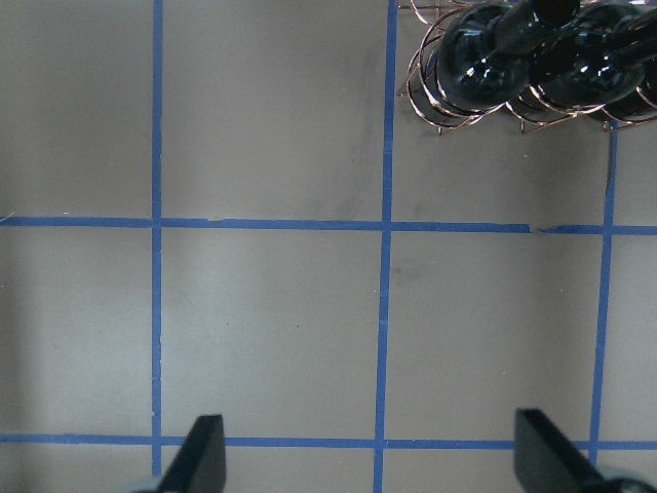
The z-distance from the camera to pixel <344, 345> is 51.5 centimeters.
As the crow flies, pixel <344, 345> to pixel <17, 158> is 39.9 centimeters.
Pixel <17, 158> appears at a camera distance of 49.8 centimeters.
From where the picture was taken, pixel <442, 137> is about 50.0 centimeters away.
The real-world distance between pixel <487, 213> and pixel <631, 445> is approximately 30.9 centimeters.
